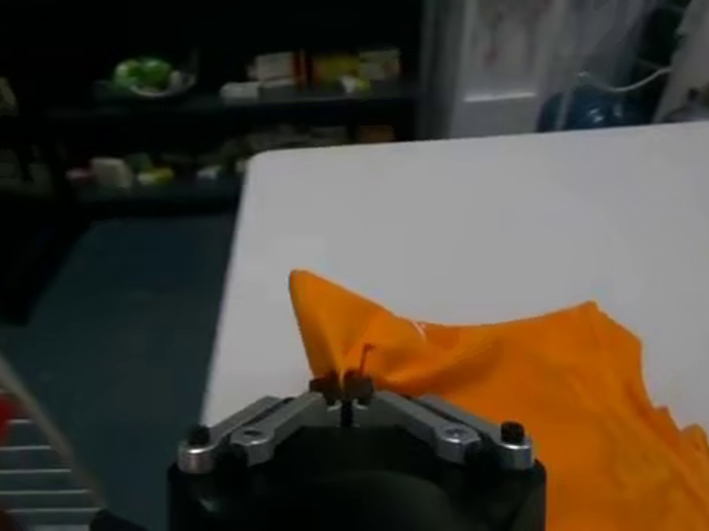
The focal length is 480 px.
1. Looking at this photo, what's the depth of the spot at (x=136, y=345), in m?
About 1.404 m from the camera.
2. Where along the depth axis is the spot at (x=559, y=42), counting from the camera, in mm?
Looks like 1836 mm.
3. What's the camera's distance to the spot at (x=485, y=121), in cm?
163.4 cm from the camera.
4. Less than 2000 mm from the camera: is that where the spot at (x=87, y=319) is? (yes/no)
Yes.
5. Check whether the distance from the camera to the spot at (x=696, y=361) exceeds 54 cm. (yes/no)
No.
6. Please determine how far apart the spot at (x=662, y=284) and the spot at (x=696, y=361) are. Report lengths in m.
I'd say 0.082 m.
